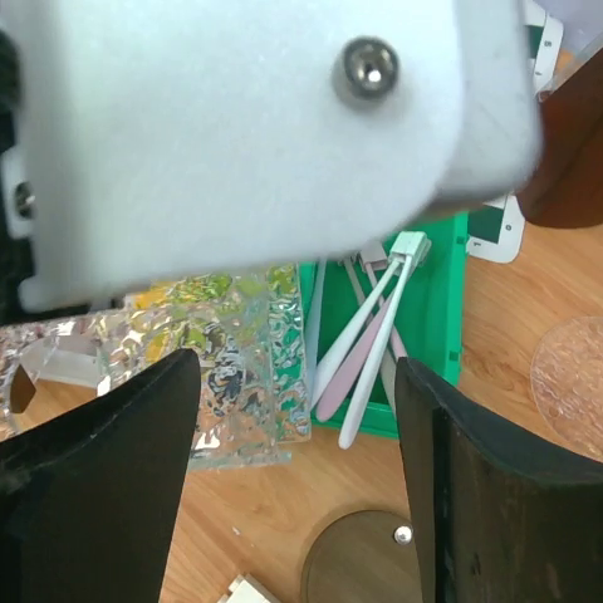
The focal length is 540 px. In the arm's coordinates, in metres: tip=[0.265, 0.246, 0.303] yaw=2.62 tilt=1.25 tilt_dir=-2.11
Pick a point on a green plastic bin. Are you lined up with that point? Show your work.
Green plastic bin: pixel (430, 307)
Where the gripper would land if lowered vertically: (294, 363)
Gap right in the picture ≈ 0.104 m
Gap up in the picture ≈ 0.110 m
Picture right, in the arm's axes = (cos(yaw), sin(yaw)) = (cos(2.62), sin(2.62)) = (-0.867, 0.498)
Picture up, in the arm's axes = (-sin(yaw), cos(yaw)) = (-0.498, -0.867)
Move = gap right × picture right + gap up × picture up = 0.104 × (-0.867, 0.498) + 0.110 × (-0.498, -0.867) = (-0.145, -0.044) m
New position = tip + move = (0.265, 0.246) + (-0.145, -0.044) = (0.120, 0.202) m
Distance to move = √((-0.145)² + (-0.044)²) = 0.152 m
Lined up (within 0.02 m)? 0.152 ≥ 0.02, so no
